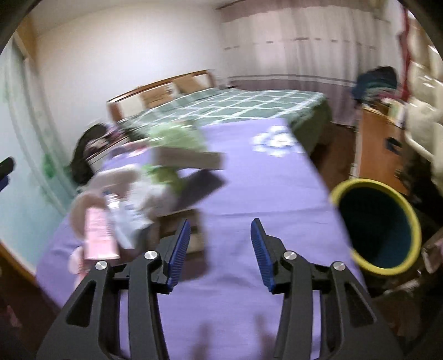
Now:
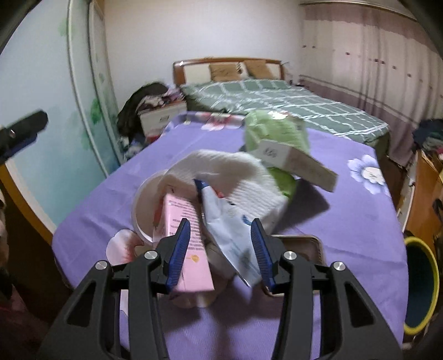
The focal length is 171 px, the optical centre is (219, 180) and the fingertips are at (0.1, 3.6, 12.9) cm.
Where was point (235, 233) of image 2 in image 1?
[128, 219]
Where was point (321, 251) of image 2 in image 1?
[198, 219]
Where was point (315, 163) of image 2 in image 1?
[190, 151]
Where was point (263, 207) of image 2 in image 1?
[143, 196]
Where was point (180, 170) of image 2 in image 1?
[92, 189]
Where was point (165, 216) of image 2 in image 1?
[86, 223]
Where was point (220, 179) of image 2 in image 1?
[118, 186]
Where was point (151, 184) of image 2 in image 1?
[77, 205]
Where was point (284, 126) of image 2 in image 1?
[179, 132]
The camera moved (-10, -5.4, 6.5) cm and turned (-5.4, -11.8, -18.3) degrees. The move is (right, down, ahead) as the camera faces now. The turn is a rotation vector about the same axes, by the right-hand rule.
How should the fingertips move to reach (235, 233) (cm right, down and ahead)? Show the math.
In image 1: (128, 219)
Lens distortion: too large to triangulate
Depth by eye ≈ 14.5 cm
Right of the camera = (x - centre x) * depth / focal length = (235 - 219) * 14.5 / 171 = 1.4 cm
Down from the camera = (y - centre y) * depth / focal length = (233 - 180) * 14.5 / 171 = 4.5 cm
From the fingertips = (right, down, depth) - fingertips = (1.4, 4.5, 14.5) - (0.1, 3.6, 12.9) = (1.3, 0.9, 1.6) cm
Would closing now pinch that exact spot? maybe
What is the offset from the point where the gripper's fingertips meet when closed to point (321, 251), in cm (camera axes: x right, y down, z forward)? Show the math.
In image 1: (198, 219)
Lens distortion: too large to triangulate
Depth by eye ≈ 15.0 cm
Right of the camera ≈ 11.1 cm
Down from the camera ≈ 7.7 cm
From the fingertips = (right, down, depth) - fingertips = (11.1, 7.7, 15.0) - (0.1, 3.6, 12.9) = (11.0, 4.1, 2.1) cm
Would closing now pinch that exact spot? no
